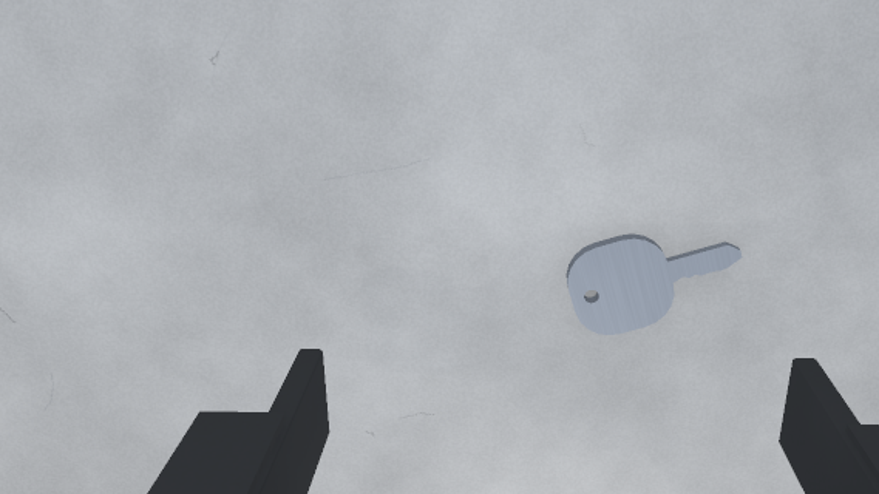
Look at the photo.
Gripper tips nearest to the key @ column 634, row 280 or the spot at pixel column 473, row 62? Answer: The key @ column 634, row 280, it's closer.
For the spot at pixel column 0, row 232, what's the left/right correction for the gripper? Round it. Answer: 14 cm left to line up with the spot at pixel column 0, row 232.
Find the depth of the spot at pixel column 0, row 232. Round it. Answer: Its depth is about 20 cm.
